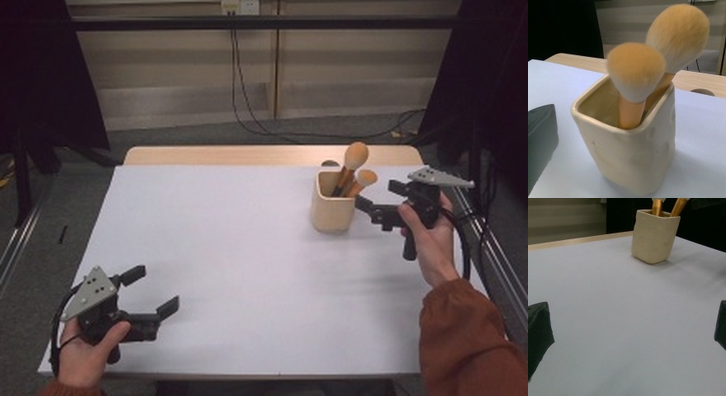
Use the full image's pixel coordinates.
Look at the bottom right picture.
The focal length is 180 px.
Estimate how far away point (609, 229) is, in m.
1.472
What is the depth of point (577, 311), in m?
0.265
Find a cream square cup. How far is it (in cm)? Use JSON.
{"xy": [654, 236], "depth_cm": 39.1}
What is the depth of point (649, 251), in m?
0.412
